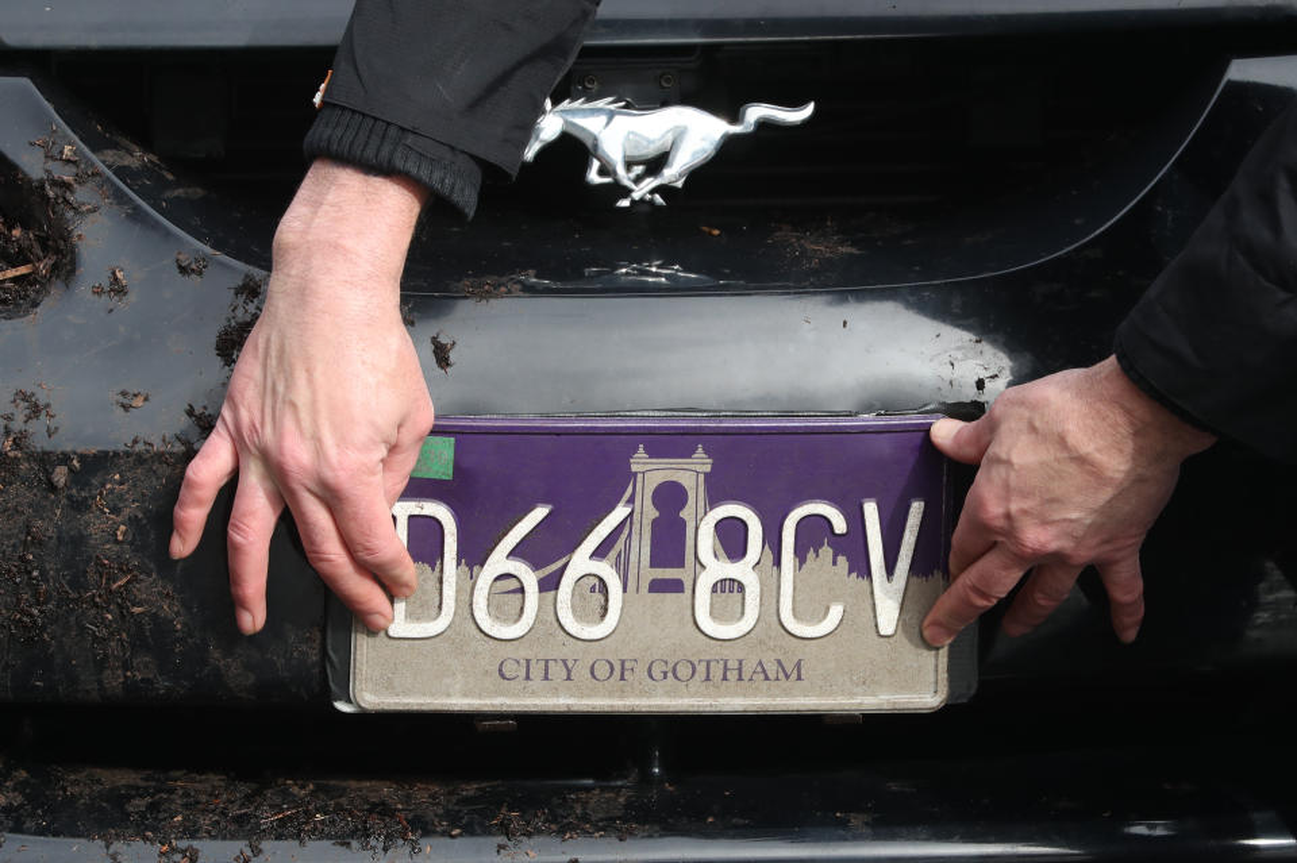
What is the true length of the chrome running horse emblem at (647, 139), not its size in pixels, in centimeters? approximately 15.0 cm
I need the length of the license plate at (668, 570). (Unit: centimeters) approximately 29.9 cm
Can you estimate how far the ribbed knit cuff at (395, 154) is from the chrome running horse emblem at (647, 139), in centimeters? approximately 14.4 cm
